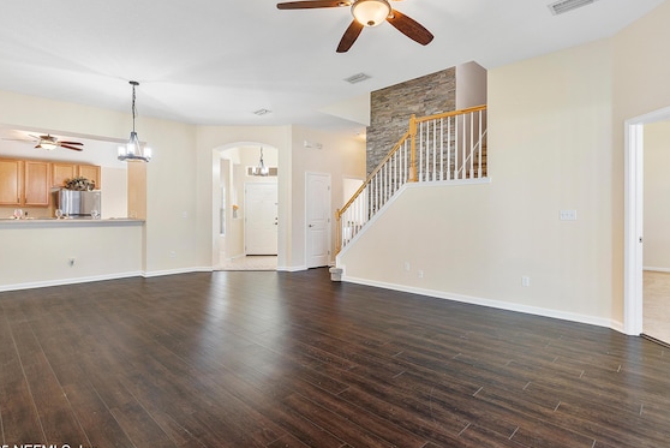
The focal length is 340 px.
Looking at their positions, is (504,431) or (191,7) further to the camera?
(191,7)

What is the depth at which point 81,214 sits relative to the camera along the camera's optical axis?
310 inches

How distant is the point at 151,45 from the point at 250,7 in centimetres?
143

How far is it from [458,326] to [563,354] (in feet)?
3.39

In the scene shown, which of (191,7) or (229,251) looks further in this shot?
(229,251)

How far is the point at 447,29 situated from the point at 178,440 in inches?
162

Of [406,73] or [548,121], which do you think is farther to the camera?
[406,73]

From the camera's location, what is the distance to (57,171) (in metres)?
8.65

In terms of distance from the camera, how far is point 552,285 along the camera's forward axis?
13.2 feet

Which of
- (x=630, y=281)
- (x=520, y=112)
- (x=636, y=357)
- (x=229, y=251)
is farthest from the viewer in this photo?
(x=229, y=251)

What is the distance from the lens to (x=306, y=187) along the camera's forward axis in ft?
25.8

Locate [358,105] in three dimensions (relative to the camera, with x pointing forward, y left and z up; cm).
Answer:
(705, -50, 246)

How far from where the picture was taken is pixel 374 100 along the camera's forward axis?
25.5 ft

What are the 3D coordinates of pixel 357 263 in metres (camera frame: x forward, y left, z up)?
(6.31, -0.42, -0.72)

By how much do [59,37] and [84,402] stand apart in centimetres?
367

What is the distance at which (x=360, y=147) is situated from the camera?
9.20 m

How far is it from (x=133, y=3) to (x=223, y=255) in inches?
305

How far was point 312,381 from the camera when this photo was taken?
2.55 meters

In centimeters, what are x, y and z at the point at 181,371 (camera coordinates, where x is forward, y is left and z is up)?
(276, 118, -115)

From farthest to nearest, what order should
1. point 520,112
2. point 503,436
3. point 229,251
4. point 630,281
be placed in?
1. point 229,251
2. point 520,112
3. point 630,281
4. point 503,436

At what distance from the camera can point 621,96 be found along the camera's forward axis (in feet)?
11.4

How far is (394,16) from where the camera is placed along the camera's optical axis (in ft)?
9.08

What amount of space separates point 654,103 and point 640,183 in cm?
78
